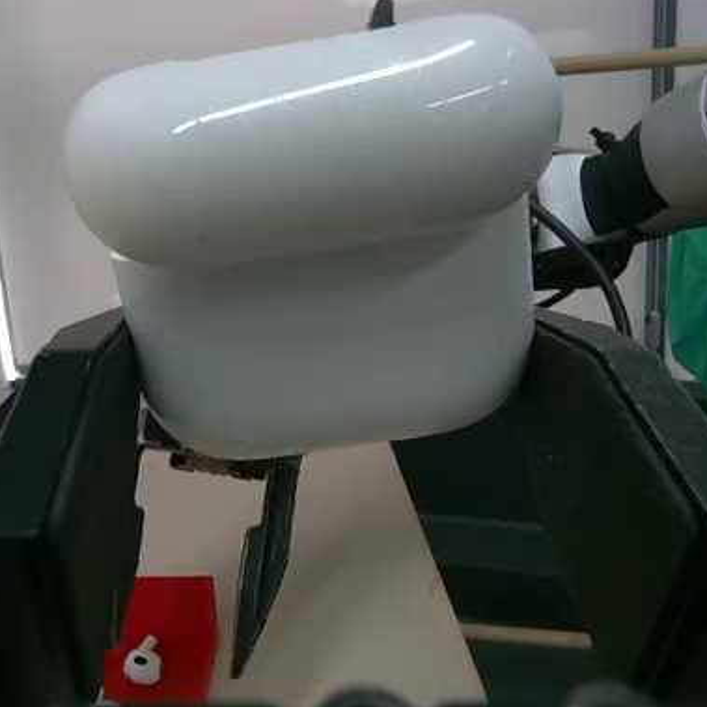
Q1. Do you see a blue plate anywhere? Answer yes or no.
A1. No

